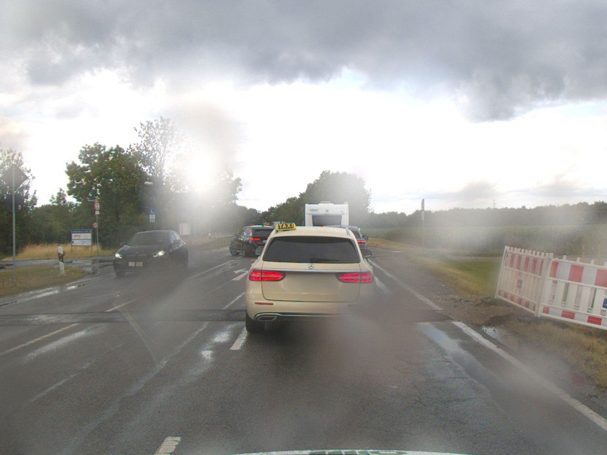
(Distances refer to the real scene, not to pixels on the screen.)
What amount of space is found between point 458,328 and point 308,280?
8.96 ft

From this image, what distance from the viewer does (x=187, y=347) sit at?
773 centimetres

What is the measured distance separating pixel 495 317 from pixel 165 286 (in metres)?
9.10

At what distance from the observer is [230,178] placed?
7448 cm

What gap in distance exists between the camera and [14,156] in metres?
64.4

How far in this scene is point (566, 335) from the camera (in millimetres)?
8250

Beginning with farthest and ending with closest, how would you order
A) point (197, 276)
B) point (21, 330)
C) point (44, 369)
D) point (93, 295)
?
point (197, 276)
point (93, 295)
point (21, 330)
point (44, 369)

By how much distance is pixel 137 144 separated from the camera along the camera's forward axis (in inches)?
2388

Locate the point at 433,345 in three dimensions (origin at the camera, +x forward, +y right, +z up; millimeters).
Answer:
(7752, 1650, -1435)

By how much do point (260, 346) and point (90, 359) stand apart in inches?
78.1

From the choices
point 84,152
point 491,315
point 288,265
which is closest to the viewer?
point 288,265

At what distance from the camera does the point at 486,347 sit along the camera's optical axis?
302 inches

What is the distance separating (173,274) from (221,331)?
12262 mm

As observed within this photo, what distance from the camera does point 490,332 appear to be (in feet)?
29.2

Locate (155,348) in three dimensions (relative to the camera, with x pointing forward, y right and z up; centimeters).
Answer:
(766, -183, -143)

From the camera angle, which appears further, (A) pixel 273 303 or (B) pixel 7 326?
(B) pixel 7 326

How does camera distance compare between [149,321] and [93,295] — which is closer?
[149,321]

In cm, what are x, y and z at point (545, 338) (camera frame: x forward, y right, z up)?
(931, 372, -164)

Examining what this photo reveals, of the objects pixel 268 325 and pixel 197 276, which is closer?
pixel 268 325

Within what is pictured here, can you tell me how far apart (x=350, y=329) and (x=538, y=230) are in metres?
37.9

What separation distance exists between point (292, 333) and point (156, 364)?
1680mm

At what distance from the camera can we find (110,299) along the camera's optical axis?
13.4 metres

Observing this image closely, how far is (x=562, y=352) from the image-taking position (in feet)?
23.8
